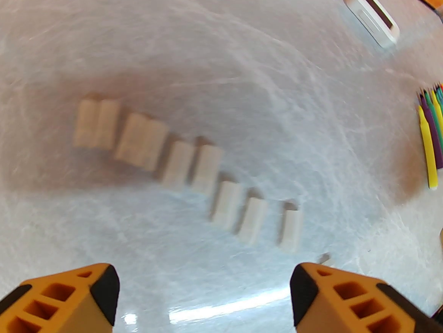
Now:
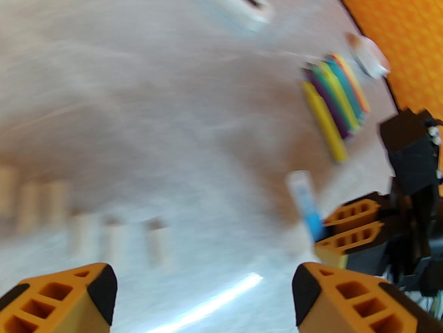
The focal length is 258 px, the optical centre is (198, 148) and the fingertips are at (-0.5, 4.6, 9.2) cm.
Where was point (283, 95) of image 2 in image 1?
[401, 115]
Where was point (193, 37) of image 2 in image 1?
[339, 42]
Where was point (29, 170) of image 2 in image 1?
[181, 130]
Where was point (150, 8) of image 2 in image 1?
[303, 4]
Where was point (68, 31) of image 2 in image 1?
[230, 7]
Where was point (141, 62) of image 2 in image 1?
[296, 54]
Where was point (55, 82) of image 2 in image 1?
[217, 51]
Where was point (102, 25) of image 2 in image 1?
[263, 10]
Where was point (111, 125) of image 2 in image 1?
[267, 105]
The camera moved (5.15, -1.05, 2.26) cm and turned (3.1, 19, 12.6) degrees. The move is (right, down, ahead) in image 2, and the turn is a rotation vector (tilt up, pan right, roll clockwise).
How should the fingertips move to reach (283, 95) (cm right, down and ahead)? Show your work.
Same point in image 1: (401, 115)
Lens distortion: too large to triangulate
Estimated depth ~ 29.7 cm
Right of the camera ~ 10.4 cm
Down from the camera ~ -6.4 cm
Offset = (right, down, depth) - fingertips = (10.4, -6.4, 29.7) - (-0.5, 4.6, 9.2) = (10.9, -11.0, 20.5) cm
Is that point where the fingertips would close? no
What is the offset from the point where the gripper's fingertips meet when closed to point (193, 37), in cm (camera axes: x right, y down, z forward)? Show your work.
Same point in image 1: (339, 42)
Lens distortion: too large to triangulate
Estimated depth ~ 26.1 cm
Right of the camera ~ -0.6 cm
Down from the camera ~ -12.1 cm
Offset = (right, down, depth) - fingertips = (-0.6, -12.1, 26.1) - (-0.5, 4.6, 9.2) = (-0.1, -16.7, 16.9) cm
Is that point where the fingertips would close? no
